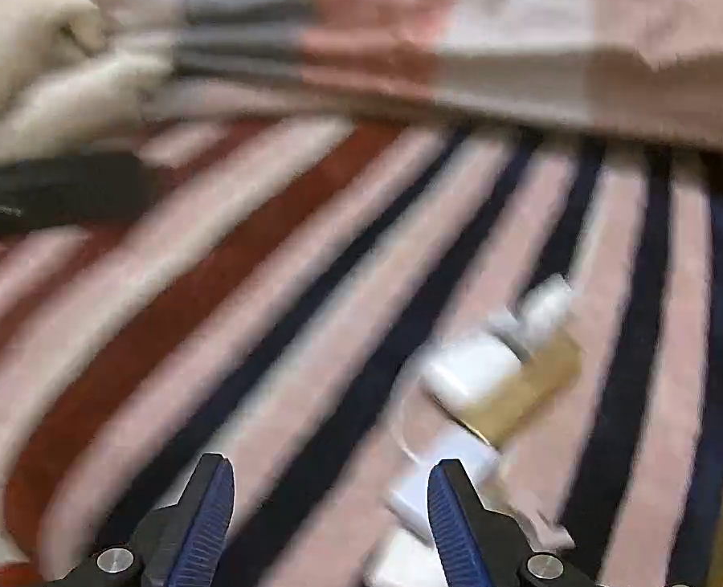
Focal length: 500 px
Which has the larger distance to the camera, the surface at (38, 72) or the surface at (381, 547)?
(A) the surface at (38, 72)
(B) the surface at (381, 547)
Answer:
A
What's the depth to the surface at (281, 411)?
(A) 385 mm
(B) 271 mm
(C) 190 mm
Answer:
B
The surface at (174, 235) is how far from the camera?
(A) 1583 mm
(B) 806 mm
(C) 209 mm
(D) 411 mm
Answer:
D
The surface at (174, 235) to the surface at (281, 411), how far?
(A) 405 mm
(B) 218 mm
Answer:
B
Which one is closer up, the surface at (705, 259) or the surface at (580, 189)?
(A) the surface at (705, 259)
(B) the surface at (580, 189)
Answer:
A
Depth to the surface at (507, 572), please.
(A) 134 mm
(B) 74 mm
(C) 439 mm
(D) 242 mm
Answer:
B
